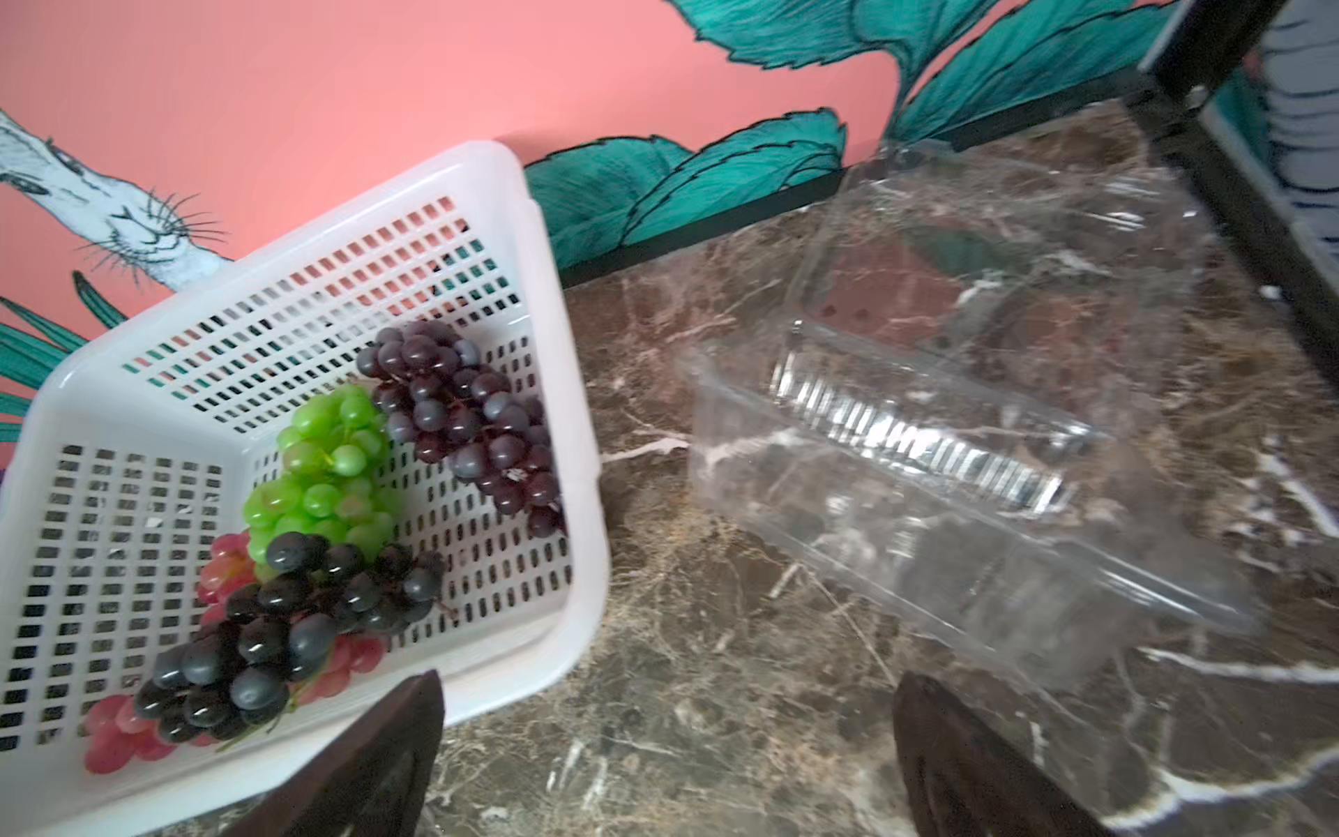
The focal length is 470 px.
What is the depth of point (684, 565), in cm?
26.6
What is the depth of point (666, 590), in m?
0.27
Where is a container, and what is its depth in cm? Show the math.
Location: (918, 425)
Edge pixels: (917, 148), (991, 667)
Size in the image = sqrt((991 - 917)^2 + (667 - 148)^2) = 524 px
True size: about 29.3 cm
Depth = focal length * true size / size in the image = 470 * 29.3 / 524 = 26.3 cm
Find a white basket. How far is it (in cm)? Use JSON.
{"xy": [160, 413], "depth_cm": 33.1}
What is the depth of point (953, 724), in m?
0.08
